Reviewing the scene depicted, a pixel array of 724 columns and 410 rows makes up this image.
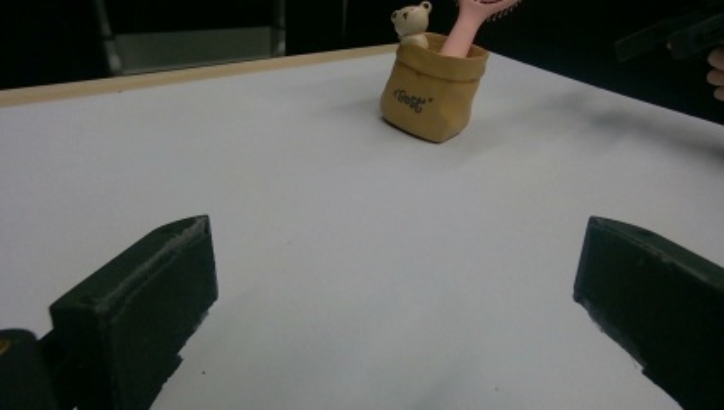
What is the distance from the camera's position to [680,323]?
6.5cm

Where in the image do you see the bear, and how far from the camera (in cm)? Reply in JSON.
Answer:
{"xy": [414, 21], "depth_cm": 29.8}

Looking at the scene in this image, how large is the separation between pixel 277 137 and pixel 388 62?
302 millimetres

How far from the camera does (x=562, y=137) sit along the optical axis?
0.396 m

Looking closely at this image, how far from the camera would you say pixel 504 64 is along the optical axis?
633 mm

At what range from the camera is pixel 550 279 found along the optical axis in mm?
210

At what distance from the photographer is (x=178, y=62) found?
1.619 meters

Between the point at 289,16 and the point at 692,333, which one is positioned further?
the point at 289,16

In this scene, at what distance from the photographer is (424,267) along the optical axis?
204 mm

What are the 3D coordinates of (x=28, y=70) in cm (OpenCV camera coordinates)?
(-100.1, -40.2, 110.7)

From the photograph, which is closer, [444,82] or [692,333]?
[692,333]

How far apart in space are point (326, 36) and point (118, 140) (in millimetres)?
1962

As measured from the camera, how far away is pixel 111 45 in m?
1.371

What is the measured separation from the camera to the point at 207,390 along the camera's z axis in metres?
0.134

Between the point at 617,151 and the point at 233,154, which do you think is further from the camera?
the point at 617,151

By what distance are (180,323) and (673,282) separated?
0.305 ft

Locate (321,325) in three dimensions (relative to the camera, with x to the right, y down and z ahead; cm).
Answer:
(-1.7, 5.4, 16.3)

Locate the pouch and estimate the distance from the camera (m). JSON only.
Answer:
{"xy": [434, 87], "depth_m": 0.306}

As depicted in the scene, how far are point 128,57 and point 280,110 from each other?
1490 mm
